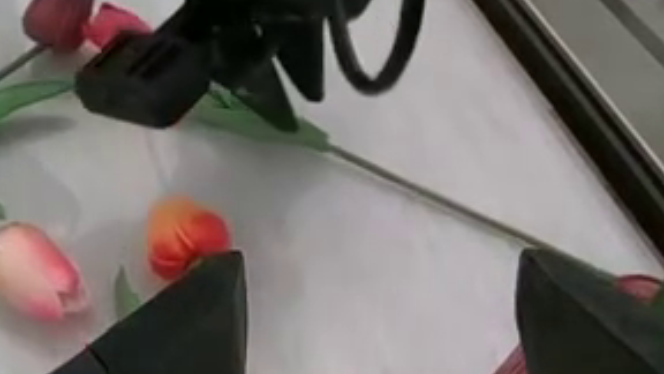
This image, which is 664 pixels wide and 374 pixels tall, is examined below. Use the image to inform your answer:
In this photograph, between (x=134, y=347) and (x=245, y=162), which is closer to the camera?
(x=134, y=347)

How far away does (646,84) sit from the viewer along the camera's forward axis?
76.42 inches

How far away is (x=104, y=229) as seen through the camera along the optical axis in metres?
0.350

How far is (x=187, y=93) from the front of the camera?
0.296 meters

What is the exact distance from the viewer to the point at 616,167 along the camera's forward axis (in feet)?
1.430

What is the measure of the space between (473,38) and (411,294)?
0.710 feet

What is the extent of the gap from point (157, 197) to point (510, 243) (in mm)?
183

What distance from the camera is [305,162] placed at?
1.317 feet

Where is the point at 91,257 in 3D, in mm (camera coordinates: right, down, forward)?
(-110, 32, 338)

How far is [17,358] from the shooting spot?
11.91 inches

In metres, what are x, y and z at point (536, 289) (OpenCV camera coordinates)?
(0.027, 0.013, 0.099)

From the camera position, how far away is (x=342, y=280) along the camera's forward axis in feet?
1.176

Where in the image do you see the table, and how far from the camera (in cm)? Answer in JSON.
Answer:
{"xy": [374, 328], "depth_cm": 34.4}

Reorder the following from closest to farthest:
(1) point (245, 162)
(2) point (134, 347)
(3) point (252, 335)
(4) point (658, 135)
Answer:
(2) point (134, 347), (3) point (252, 335), (1) point (245, 162), (4) point (658, 135)

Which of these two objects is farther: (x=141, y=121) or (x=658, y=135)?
(x=658, y=135)

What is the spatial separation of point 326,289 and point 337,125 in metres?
0.110

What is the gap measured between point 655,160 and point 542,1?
179.5 centimetres

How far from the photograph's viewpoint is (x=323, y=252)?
0.366m
